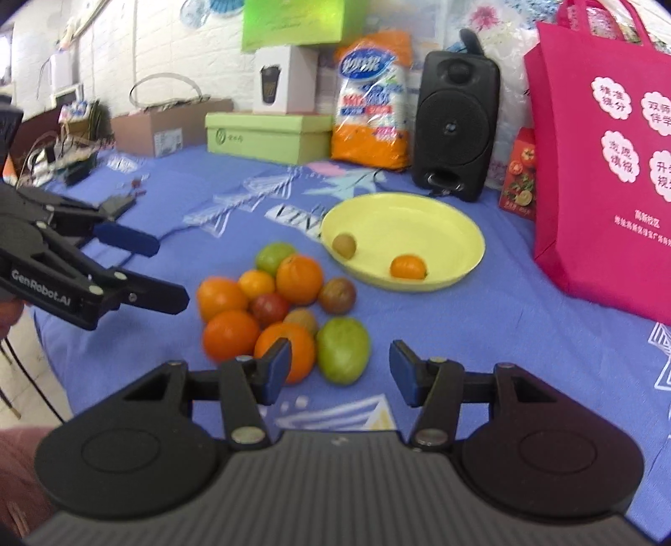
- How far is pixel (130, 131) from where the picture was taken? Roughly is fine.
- Approx. 66 cm
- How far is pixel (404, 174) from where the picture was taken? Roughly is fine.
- Approx. 55 cm
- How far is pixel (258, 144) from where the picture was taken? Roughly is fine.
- Approx. 58 cm
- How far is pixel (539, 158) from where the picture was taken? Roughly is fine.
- Approx. 34 cm
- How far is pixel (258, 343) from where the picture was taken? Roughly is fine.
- Approx. 20 cm
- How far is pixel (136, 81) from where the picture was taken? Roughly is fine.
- Approx. 96 cm
